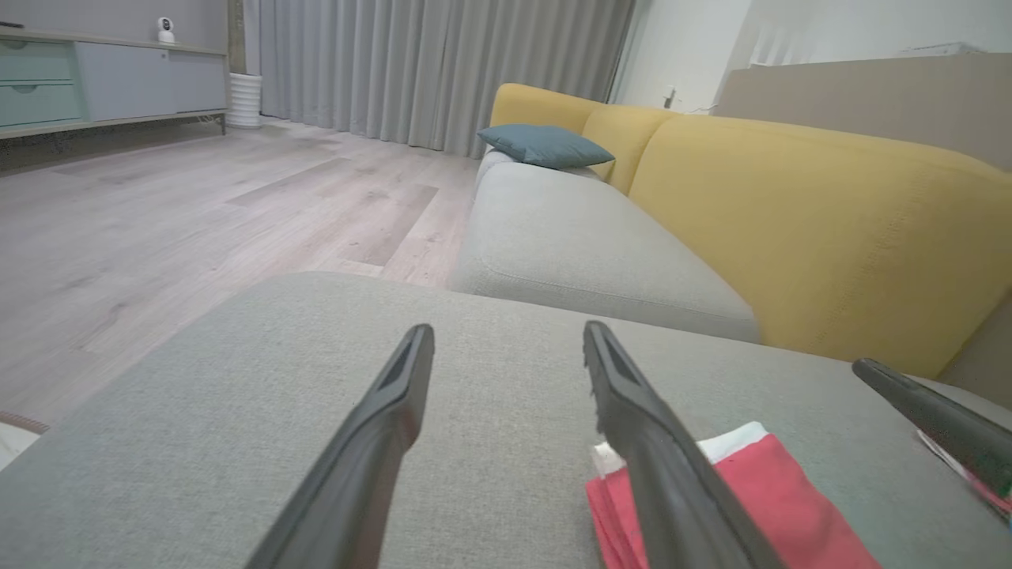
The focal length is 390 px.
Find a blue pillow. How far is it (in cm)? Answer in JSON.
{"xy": [546, 145], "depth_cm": 164.1}
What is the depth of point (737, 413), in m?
0.339
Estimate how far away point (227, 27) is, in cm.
256.3
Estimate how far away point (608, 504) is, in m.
0.204
